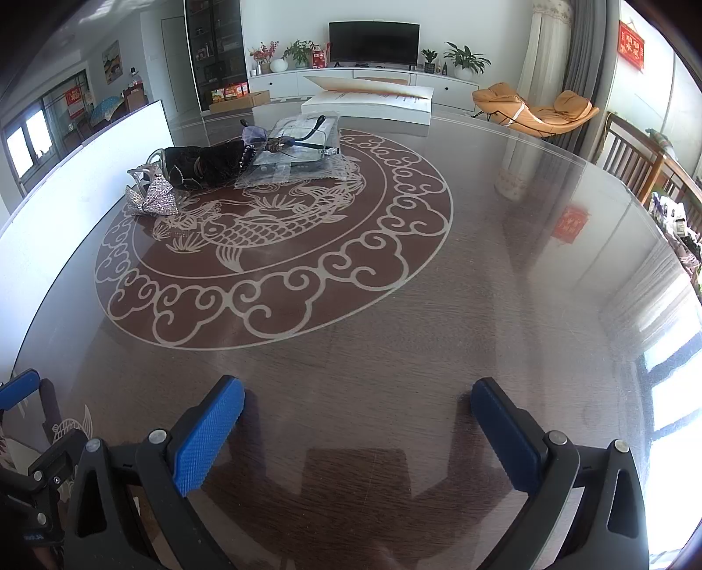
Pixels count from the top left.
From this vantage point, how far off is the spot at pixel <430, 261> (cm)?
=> 16.0 centimetres
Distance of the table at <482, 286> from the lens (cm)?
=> 14.9 centimetres
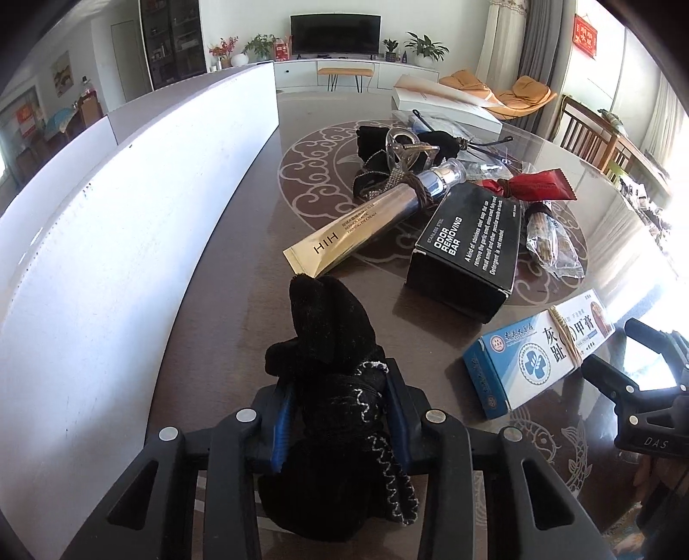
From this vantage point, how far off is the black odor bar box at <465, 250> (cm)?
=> 13.0 centimetres
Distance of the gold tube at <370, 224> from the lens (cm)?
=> 15.8 centimetres
